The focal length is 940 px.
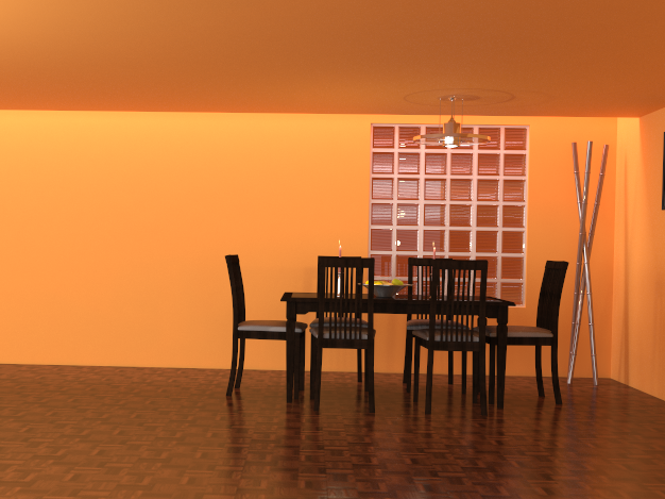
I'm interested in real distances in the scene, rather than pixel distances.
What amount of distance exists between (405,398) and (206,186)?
2126 millimetres

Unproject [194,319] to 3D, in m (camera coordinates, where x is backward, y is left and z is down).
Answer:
(-6.50, 0.96, 0.49)

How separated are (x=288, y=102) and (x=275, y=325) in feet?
4.44

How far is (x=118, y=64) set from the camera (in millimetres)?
4520

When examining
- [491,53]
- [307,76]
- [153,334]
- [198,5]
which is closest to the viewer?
[198,5]

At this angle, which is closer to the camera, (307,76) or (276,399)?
(307,76)

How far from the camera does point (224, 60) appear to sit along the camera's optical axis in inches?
173

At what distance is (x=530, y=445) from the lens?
417 cm

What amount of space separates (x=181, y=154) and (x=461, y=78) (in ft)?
7.83

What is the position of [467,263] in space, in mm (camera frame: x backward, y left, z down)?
(-4865, -687, 71)

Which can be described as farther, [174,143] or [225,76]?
[174,143]

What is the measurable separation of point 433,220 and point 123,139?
2.22m

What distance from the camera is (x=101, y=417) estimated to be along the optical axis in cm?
451

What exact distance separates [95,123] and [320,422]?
3.03m

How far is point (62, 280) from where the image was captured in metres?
6.47

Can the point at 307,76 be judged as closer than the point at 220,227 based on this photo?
Yes

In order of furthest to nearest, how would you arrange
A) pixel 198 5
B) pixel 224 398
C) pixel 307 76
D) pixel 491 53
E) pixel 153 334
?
pixel 153 334
pixel 224 398
pixel 307 76
pixel 491 53
pixel 198 5

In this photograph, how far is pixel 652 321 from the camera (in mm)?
5822

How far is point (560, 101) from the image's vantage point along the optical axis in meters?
5.54

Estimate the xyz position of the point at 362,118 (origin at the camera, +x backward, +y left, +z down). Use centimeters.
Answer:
(-653, -20, -90)

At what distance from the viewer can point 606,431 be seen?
4.56 meters

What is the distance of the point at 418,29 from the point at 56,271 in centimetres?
366

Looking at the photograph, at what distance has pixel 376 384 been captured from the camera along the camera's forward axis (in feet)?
19.5
